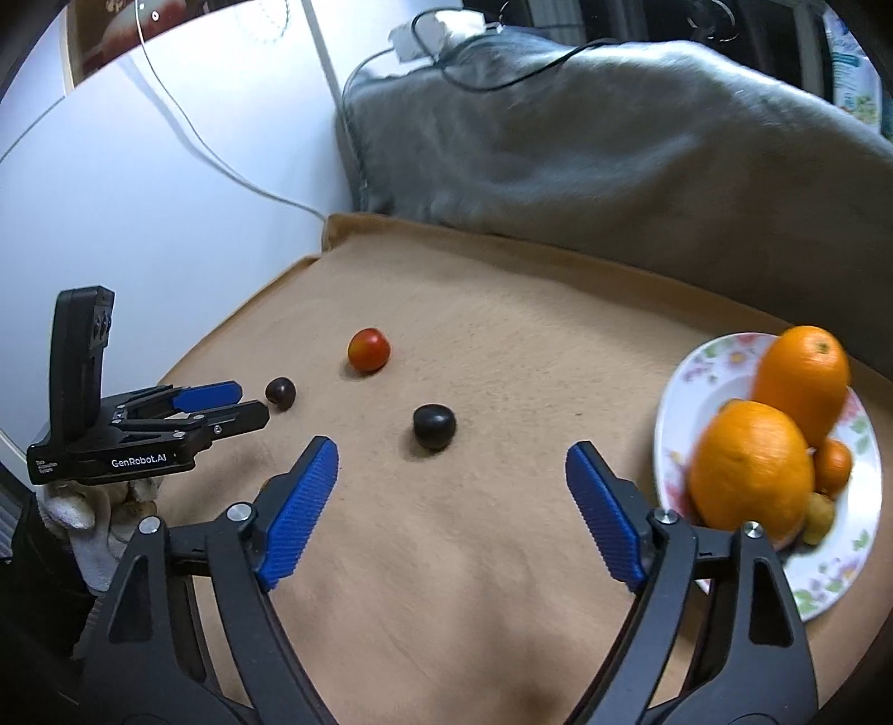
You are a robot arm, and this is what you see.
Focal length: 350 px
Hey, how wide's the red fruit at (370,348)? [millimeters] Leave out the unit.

33

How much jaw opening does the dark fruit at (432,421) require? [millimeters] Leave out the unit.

25

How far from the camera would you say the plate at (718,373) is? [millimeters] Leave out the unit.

161

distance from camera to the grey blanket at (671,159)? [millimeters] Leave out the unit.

163

